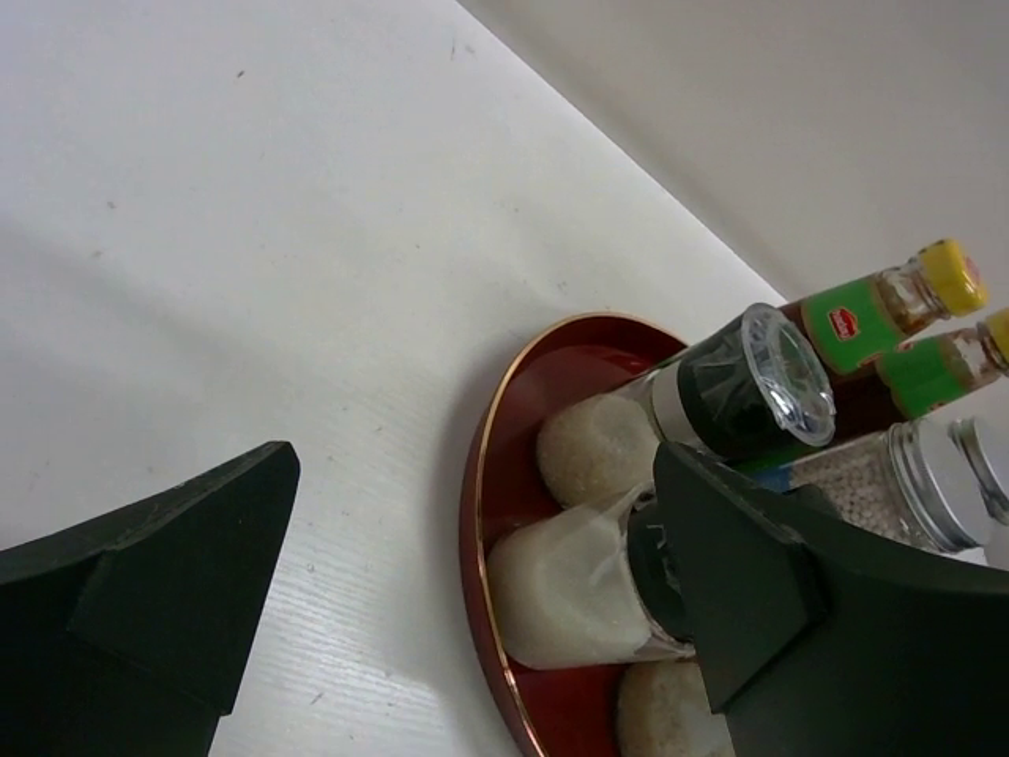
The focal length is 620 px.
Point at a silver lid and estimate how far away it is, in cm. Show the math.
Pixel: (937, 480)
Edges: (913, 422), (963, 548)
Apparent size = √((963 − 913)² + (548 − 422)²) = 136 px
Real size ≈ 5.4 cm
Distance = focal length × real size ÷ apparent size = 620 × 5.4 ÷ 136 = 24.6 cm
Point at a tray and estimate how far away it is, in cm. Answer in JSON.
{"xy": [558, 710], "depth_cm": 27.4}
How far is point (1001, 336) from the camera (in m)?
0.290
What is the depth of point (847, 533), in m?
0.087
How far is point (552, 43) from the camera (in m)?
0.528
